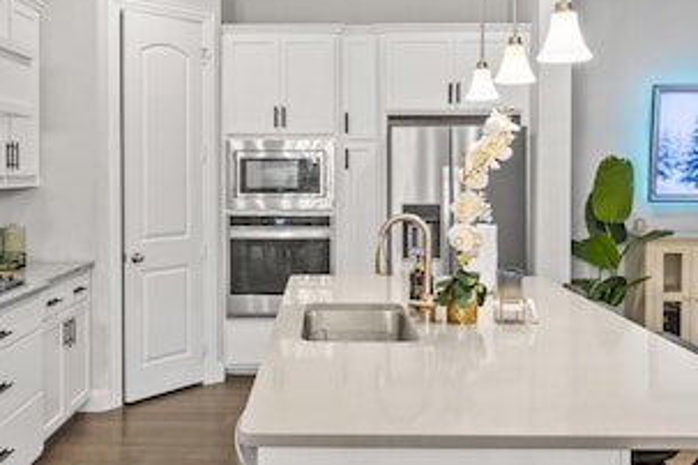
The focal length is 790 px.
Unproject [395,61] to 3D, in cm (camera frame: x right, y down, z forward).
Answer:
(30, -114, 516)

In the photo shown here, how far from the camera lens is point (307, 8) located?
5.82 m

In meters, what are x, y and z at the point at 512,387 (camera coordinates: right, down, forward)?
(0.37, 0.35, 1.82)

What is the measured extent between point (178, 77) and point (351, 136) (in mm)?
1186

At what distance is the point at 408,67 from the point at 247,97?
1.08 meters

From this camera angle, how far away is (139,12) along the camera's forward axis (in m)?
4.55

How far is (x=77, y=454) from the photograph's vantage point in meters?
3.85

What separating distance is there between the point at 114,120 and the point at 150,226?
66 centimetres

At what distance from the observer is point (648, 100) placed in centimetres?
585

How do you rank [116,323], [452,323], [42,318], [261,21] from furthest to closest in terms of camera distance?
[261,21]
[116,323]
[42,318]
[452,323]

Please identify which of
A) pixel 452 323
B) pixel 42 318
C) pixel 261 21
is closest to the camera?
pixel 452 323

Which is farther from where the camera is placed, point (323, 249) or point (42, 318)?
point (323, 249)

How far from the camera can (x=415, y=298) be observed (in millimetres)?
2685

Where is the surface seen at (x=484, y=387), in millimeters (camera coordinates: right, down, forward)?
(307, 350, 1823)

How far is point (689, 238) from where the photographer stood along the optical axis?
18.1 ft

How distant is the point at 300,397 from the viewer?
68.4 inches

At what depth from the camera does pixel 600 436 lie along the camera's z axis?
1524 mm

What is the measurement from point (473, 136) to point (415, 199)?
0.54 m

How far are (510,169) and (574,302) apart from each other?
2.23 meters

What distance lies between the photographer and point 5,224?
4396mm

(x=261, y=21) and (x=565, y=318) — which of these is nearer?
(x=565, y=318)

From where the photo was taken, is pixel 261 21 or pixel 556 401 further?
pixel 261 21

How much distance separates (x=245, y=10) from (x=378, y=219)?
1.96 metres
